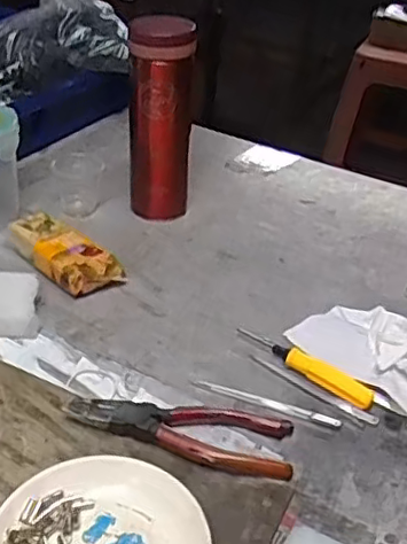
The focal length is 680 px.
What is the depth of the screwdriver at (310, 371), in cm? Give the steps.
Opposite edges: (241, 329), (374, 404)
Real span parallel to the image plane ≈ 11.6 cm
Span in pixels = √((374 − 241)² + (404 − 329)²) = 153 px
Distance from the camera = focal length × real span ÷ span in pixels = 680 × 11.6 ÷ 153 = 51.6 cm
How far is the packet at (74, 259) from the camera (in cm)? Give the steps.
Opposite edges: (19, 217), (115, 284)
Real span parallel to the image plane ≈ 10.6 cm
Span in pixels = √((115 − 19)² + (284 − 217)²) = 117 px
Distance from the camera = focal length × real span ÷ span in pixels = 680 × 10.6 ÷ 117 = 61.6 cm
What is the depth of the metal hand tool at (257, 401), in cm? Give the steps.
Opposite edges: (192, 382), (341, 426)
Real span parallel to the image plane ≈ 11.1 cm
Span in pixels = √((341 − 192)² + (426 − 382)²) = 155 px
Distance from the camera = focal length × real span ÷ span in pixels = 680 × 11.1 ÷ 155 = 48.7 cm
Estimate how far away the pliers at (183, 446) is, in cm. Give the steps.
Opposite edges: (72, 419), (287, 462)
Real span parallel to the image plane ≈ 14.7 cm
Span in pixels = √((287 − 72)² + (462 − 419)²) = 219 px
Distance from the camera = focal length × real span ÷ span in pixels = 680 × 14.7 ÷ 219 = 45.6 cm
